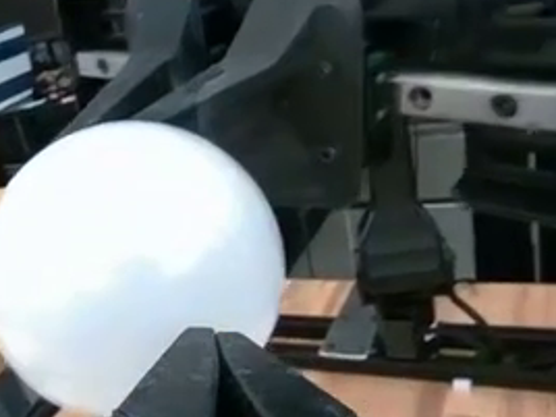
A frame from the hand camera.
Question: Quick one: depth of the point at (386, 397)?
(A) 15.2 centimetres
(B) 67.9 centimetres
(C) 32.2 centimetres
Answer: (B) 67.9 centimetres

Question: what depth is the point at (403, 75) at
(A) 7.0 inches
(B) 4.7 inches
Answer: (A) 7.0 inches

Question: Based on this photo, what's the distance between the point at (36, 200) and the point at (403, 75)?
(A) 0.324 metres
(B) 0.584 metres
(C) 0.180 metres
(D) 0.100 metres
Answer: (D) 0.100 metres

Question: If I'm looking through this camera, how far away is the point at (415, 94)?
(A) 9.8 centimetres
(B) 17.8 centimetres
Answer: (B) 17.8 centimetres

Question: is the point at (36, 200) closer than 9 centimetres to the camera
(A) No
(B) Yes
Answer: (A) No

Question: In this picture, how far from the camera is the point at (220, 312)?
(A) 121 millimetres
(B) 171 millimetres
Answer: (A) 121 millimetres

